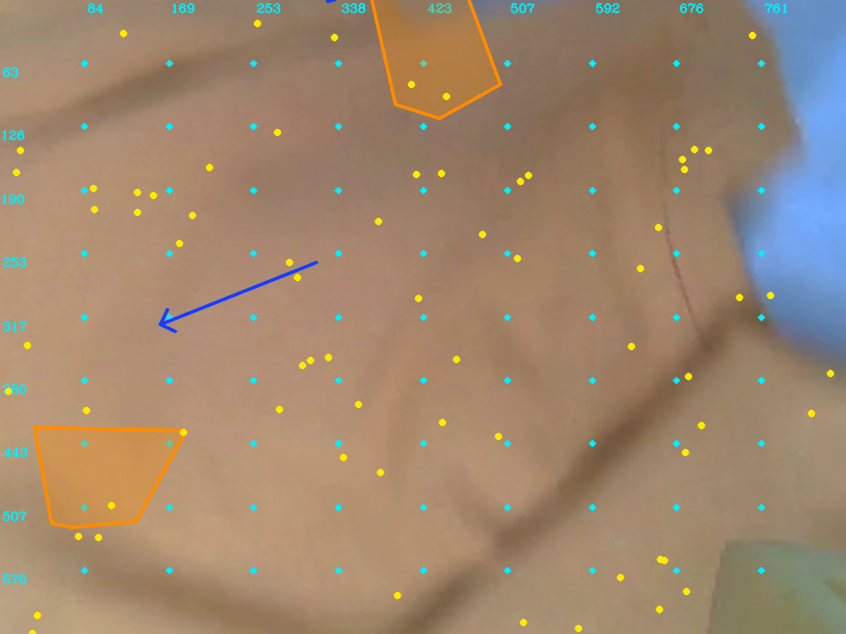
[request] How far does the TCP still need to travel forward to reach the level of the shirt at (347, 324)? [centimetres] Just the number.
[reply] 15.6
